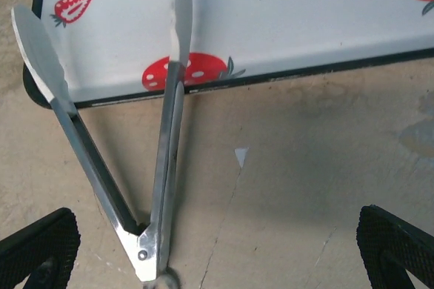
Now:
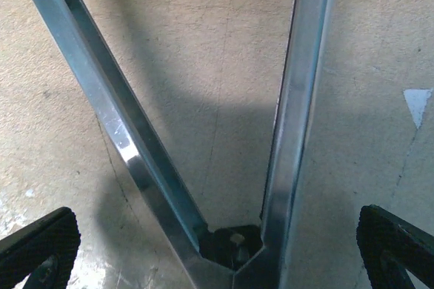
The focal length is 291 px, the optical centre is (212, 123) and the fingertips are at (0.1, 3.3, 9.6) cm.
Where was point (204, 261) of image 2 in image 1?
[125, 232]
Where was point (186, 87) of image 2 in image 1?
[131, 156]
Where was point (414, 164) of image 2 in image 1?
[240, 186]
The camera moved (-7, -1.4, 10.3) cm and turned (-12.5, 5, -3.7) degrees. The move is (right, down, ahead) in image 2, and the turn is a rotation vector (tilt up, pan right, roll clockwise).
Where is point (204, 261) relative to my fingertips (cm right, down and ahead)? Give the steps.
Match in image 1: (125, 232)
Lens distortion: small
Corrected for the turn = (125, 232) rotated by (12.5, -5, 3.7) degrees = (97, 160)
Disparity in x = 97 - 204 = -107 px
Pixels from centre = 97 - 212 = -115 px
Depth = (focal length * move right - pixels from centre * move ahead) / disparity = (291 * (-7) - (-115) * 10.3) / (-107) = (-2037 - (-1184.5)) / (-107) = -852.5 / (-107) = 8.0 cm
Right of the camera = (x - centre x) * depth / focal length = (204 - 212) * 8.0 / 291 = -0.2 cm
Down from the camera = (y - centre y) * depth / focal length = (261 - 123) * 8.0 / 291 = 3.8 cm
Offset = (right, down, depth) - fingertips = (-0.2, 3.8, 8.0) - (0.1, 3.3, 9.6) = (-0.3, 0.5, -1.6) cm
Would the fingertips close on that exact spot? yes
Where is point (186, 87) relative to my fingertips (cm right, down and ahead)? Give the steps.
Match in image 1: (131, 156)
Lens distortion: small
Corrected for the turn = (131, 156) rotated by (12.5, -5, 3.7) degrees = (103, 86)
Disparity in x = 103 - 186 = -83 px
Pixels from centre = 103 - 212 = -109 px
Depth = (focal length * move right - pixels from centre * move ahead) / disparity = (291 * (-7) - (-109) * 10.3) / (-83) = (-2037 - (-1122.7)) / (-83) = -914.3 / (-83) = 11.0 cm
Right of the camera = (x - centre x) * depth / focal length = (186 - 212) * 11.0 / 291 = -1.0 cm
Down from the camera = (y - centre y) * depth / focal length = (87 - 123) * 11.0 / 291 = -1.4 cm
Offset = (right, down, depth) - fingertips = (-1.0, -1.4, 11.0) - (0.1, 3.3, 9.6) = (-1.1, -4.7, 1.4) cm
Would the fingertips close on that exact spot? no
